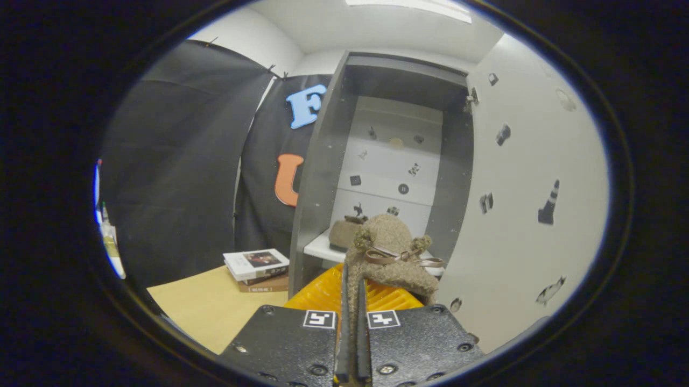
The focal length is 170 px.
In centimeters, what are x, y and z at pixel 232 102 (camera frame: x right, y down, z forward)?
(-65.6, -59.8, 65.3)

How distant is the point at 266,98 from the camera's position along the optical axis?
842 mm

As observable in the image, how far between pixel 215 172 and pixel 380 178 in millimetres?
840

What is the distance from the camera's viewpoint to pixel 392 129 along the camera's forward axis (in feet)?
1.979

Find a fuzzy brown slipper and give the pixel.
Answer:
[390,258]

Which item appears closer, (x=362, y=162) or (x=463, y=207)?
(x=463, y=207)

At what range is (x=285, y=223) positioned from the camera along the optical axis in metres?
0.884

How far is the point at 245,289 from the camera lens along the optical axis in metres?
0.477

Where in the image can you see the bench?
(210, 309)

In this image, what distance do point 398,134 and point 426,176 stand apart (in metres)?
0.210

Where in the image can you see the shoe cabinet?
(323, 161)

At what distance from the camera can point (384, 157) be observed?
614mm

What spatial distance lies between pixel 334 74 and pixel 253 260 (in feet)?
2.550

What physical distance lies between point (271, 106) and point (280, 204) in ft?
2.284

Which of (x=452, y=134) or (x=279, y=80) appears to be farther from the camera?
(x=279, y=80)

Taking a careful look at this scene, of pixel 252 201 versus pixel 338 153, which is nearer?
pixel 338 153

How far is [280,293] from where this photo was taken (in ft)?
1.830

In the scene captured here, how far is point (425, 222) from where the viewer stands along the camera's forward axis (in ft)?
1.944

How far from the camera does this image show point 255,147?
33.73 inches

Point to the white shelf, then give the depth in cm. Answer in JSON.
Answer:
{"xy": [318, 248], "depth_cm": 39.9}

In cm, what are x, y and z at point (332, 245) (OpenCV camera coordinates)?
(-4.5, 15.3, 43.9)
